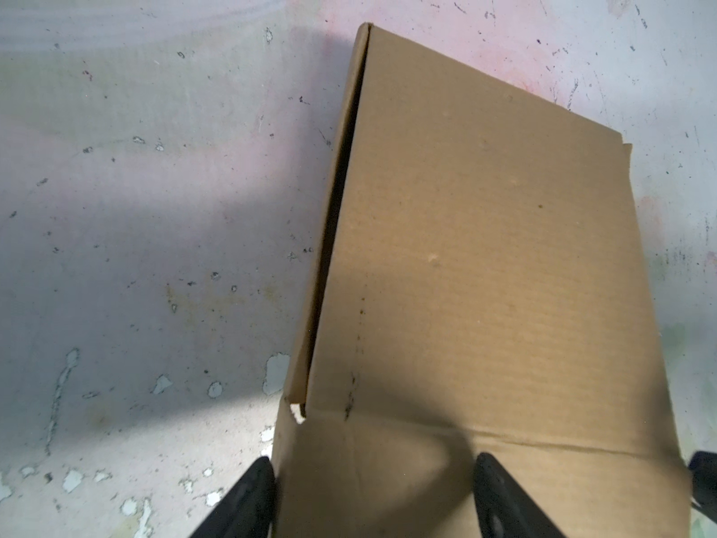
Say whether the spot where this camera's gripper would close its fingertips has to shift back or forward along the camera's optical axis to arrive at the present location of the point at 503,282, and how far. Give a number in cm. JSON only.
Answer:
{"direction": "forward", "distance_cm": 2.5}

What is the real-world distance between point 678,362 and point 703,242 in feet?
0.362

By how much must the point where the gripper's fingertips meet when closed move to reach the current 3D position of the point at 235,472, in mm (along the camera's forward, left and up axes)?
(58, 65, -37)

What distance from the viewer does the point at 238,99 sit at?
0.579 ft

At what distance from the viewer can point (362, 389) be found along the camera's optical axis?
3.53 inches

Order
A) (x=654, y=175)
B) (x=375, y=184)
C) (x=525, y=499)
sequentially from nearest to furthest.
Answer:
(x=525, y=499) → (x=375, y=184) → (x=654, y=175)

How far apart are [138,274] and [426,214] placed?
139 mm

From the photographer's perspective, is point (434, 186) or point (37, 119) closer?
point (434, 186)

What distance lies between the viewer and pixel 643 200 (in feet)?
0.830

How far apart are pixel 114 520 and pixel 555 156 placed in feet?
0.852

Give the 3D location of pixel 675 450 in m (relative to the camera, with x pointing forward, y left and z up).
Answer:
(0.107, -0.124, -0.066)

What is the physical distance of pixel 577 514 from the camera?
0.300ft

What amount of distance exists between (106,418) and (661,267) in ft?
1.306

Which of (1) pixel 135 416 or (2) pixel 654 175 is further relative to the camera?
(2) pixel 654 175

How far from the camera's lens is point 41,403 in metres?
0.135

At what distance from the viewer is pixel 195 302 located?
6.13 inches

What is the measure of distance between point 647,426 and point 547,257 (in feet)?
0.232

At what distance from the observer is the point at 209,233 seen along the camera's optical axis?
0.162m

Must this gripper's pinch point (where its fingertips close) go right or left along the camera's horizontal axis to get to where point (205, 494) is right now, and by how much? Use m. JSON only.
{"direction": "left", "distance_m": 0.078}

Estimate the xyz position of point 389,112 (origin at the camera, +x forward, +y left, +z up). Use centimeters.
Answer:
(12.9, -1.3, 5.9)

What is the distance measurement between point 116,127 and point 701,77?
486 mm

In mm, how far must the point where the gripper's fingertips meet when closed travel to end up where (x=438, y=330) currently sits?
46

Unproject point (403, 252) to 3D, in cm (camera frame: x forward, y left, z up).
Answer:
(10.9, -1.6, 0.5)

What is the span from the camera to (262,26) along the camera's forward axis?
0.611 feet

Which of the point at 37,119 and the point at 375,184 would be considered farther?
the point at 37,119

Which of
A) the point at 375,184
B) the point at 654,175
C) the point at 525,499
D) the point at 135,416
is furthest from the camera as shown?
the point at 654,175

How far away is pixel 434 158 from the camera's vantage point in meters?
0.127
